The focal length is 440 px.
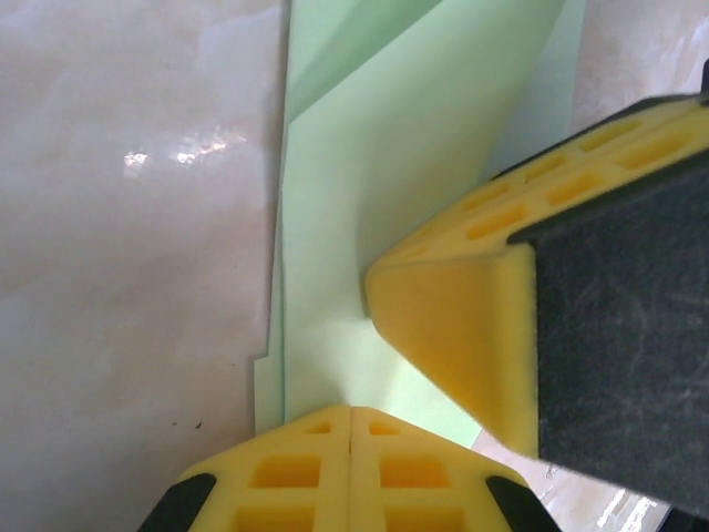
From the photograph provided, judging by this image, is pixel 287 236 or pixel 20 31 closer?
pixel 20 31

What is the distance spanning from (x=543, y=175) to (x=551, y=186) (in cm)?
1.3

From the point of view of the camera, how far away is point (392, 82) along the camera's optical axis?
8.6 cm

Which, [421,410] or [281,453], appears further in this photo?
[421,410]

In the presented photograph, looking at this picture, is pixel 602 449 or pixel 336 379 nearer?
pixel 602 449

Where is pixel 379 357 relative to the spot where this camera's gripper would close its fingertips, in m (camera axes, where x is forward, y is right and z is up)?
(0.004, 0.006, 0.015)

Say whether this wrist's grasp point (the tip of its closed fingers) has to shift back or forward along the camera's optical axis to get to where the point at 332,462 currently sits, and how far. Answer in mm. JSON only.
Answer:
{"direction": "back", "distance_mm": 26}

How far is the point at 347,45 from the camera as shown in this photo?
0.078 meters

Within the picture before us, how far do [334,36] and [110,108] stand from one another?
39mm

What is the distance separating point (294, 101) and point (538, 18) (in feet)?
0.249

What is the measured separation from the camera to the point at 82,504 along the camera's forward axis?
66 mm

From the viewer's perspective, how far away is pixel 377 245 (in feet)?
0.303

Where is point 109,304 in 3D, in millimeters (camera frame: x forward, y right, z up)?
(63, -35, -5)

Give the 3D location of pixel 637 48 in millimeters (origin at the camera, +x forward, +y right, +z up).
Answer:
(141, 95, 73)

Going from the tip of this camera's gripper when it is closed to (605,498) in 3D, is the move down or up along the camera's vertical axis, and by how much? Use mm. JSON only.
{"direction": "down", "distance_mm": 74}

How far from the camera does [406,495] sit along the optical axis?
5.9 centimetres

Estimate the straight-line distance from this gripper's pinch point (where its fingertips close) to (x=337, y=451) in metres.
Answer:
0.023

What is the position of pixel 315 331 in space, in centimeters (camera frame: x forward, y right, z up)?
(8.6, -0.6, -1.2)

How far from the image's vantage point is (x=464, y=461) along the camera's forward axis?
68mm

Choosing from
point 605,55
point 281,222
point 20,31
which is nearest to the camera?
point 20,31

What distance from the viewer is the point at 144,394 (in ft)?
0.224

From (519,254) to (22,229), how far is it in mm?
63

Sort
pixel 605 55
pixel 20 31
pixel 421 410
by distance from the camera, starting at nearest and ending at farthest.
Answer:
pixel 20 31
pixel 421 410
pixel 605 55

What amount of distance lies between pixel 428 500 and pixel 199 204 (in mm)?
54

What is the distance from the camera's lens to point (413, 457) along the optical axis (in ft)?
0.233

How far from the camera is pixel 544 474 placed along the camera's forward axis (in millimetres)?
161

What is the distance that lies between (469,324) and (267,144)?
0.043 metres
